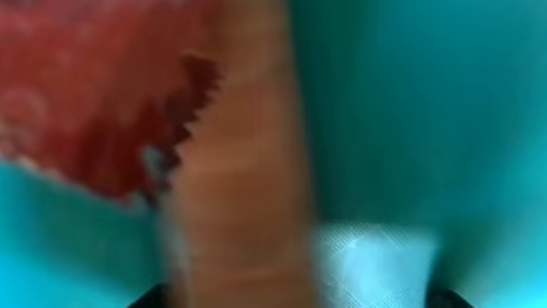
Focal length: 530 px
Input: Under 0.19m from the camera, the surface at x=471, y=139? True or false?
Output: true
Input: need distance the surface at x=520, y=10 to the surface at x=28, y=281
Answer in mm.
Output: Roughly 93mm.
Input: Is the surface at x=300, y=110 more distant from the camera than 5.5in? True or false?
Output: false
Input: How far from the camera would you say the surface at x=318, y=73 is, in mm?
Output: Roughly 74mm.
